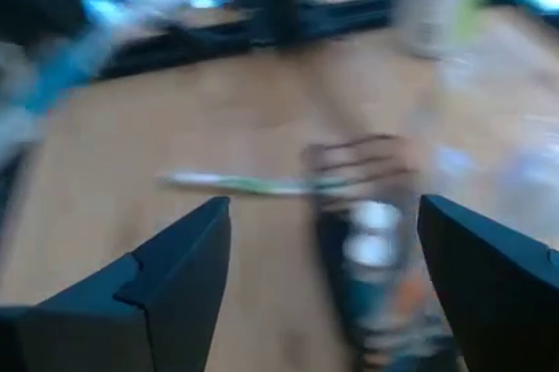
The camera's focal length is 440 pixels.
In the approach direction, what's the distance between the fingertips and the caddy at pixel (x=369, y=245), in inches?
About 5.2 inches along the axis.

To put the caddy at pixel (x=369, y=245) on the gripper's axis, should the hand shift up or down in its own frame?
For pointing at the caddy at pixel (x=369, y=245), the required vertical shift in the tool frame is down.

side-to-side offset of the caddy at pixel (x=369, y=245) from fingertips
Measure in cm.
3.8 centimetres right to line up with the caddy at pixel (x=369, y=245).

